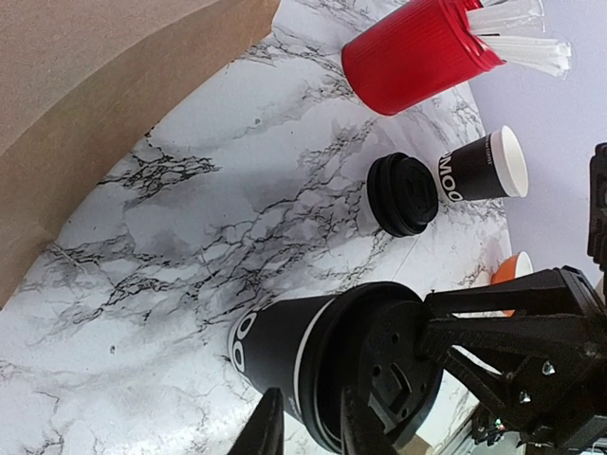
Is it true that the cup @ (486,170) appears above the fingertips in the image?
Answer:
yes
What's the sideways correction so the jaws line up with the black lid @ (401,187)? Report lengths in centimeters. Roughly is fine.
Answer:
right 9 centimeters
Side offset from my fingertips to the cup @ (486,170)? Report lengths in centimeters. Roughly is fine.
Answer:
right 20 centimeters
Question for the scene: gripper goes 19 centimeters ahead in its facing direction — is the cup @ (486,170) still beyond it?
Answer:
yes
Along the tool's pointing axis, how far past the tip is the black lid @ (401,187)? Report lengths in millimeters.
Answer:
about 226 millimeters
